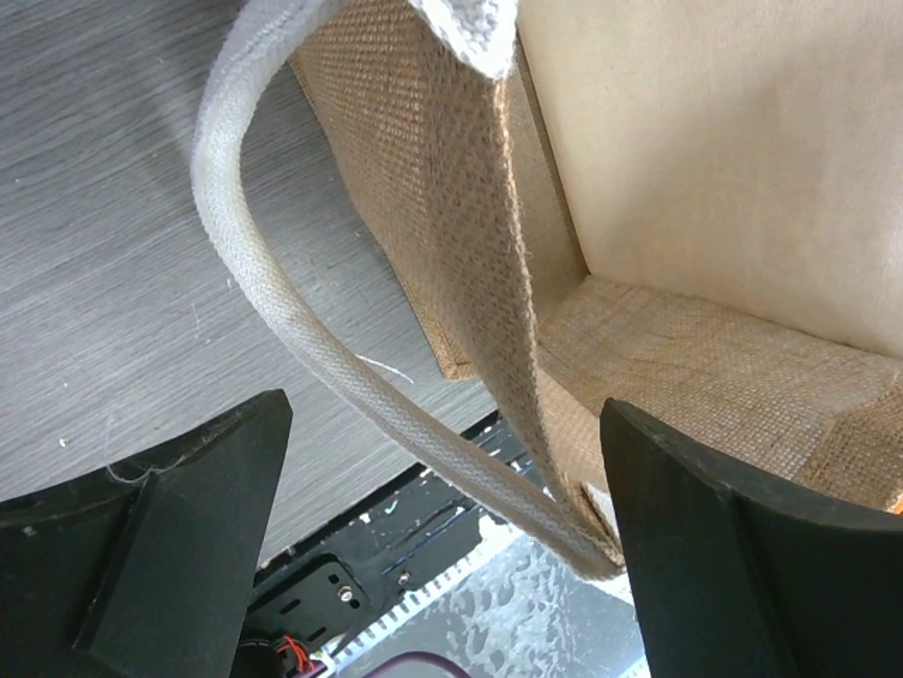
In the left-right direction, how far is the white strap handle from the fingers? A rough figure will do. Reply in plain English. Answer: Lining my fingers up with the white strap handle takes a sideways move of 1 in left.
